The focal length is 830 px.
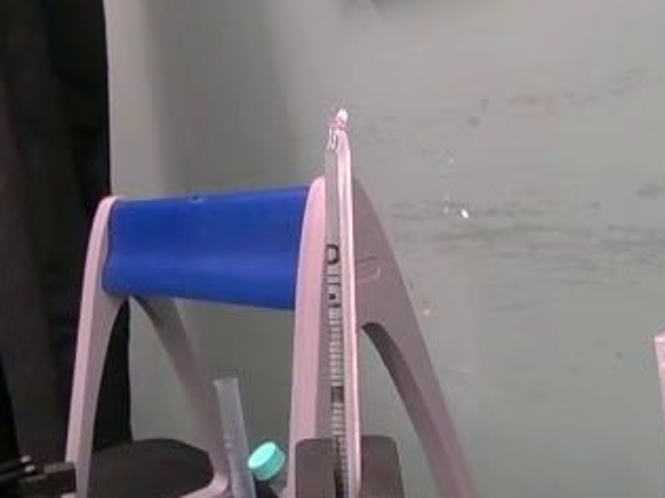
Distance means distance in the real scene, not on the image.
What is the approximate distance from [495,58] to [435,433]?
1.460ft

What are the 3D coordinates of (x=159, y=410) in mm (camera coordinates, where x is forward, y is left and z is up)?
(1517, 312, -287)

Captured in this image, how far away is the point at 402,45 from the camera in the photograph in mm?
903

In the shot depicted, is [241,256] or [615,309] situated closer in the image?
[241,256]

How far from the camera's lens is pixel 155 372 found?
4.910ft

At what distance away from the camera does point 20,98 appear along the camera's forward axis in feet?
3.263

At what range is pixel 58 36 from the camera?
125.8cm

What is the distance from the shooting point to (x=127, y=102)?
1445 mm

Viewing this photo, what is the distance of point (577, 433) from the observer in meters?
0.827

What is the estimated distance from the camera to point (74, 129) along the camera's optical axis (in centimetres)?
128.6

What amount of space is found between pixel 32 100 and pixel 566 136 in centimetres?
64.2

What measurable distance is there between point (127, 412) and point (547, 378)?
774 mm

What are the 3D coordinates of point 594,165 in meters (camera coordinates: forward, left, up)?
(0.749, -0.233, 0.076)

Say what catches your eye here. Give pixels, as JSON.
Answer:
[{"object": "scale", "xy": [338, 342]}]

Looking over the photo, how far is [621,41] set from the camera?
699mm

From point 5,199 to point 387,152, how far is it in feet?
1.500

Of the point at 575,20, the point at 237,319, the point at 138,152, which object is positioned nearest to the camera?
the point at 575,20

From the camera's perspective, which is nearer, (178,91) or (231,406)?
(231,406)
